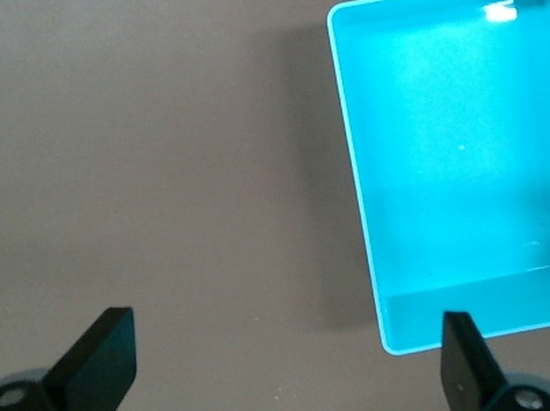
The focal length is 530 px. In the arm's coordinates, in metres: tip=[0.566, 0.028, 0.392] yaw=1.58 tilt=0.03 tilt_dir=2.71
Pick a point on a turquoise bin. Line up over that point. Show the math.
Turquoise bin: pixel (477, 83)
Going straight down, the gripper lands at: (308, 157)
Offset right in the image ~ 0.178 m
Offset up in the image ~ 0.075 m
Image right, in the arm's axes = (cos(yaw), sin(yaw)) = (cos(1.58), sin(1.58)) = (-0.009, 1.000)
Image up, in the arm's axes = (-sin(yaw), cos(yaw)) = (-1.000, -0.009)
Move = offset right * image right + offset up * image up = 0.178 * (-0.009, 1.000) + 0.075 * (-1.000, -0.009) = (-0.077, 0.177) m
Goal = tip + move = (0.566, 0.028) + (-0.077, 0.177) = (0.489, 0.205) m
Distance to move = sqrt((-0.077)**2 + 0.177**2) = 0.193 m
Lined up before moving (within 0.02 m)? 0.193 >= 0.02, so no
